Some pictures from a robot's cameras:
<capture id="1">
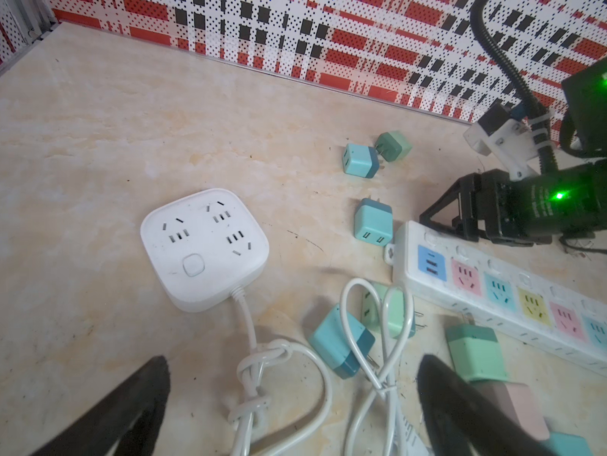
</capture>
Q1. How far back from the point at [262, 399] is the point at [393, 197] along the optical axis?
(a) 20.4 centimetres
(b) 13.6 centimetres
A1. (a)

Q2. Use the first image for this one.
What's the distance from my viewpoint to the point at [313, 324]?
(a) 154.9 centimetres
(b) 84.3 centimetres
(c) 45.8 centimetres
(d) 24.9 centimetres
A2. (d)

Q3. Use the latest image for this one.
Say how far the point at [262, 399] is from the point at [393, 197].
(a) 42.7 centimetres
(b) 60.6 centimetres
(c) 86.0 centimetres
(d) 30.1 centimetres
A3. (d)

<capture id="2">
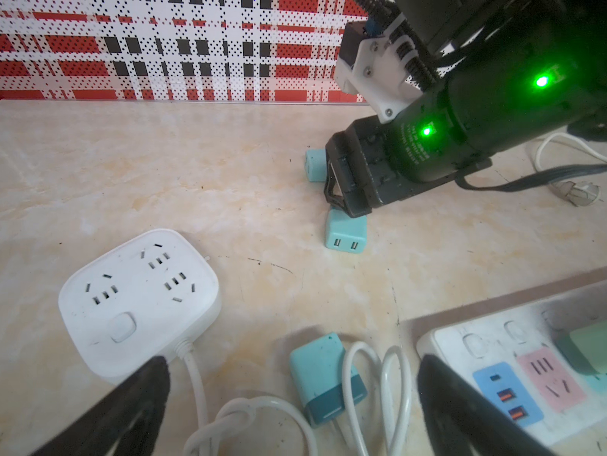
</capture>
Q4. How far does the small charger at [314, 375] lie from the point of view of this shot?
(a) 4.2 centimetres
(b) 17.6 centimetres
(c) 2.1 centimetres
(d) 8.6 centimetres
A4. (b)

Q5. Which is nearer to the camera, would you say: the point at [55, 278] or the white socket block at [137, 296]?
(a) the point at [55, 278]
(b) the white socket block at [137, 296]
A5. (b)

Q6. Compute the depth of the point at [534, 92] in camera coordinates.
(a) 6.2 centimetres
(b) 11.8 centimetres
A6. (b)

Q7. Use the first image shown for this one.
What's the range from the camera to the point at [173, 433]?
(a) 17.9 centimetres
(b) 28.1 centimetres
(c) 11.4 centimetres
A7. (a)

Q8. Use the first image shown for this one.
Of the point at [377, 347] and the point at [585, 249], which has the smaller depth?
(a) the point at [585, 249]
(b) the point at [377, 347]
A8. (b)

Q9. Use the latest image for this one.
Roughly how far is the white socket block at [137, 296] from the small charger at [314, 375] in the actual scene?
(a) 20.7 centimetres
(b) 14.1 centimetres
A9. (b)

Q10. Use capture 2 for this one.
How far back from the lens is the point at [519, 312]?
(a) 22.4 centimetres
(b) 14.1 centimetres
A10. (a)

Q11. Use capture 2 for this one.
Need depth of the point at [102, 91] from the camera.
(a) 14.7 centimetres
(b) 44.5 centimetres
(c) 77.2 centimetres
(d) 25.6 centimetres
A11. (b)

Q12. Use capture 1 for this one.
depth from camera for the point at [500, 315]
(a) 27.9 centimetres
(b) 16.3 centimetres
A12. (a)

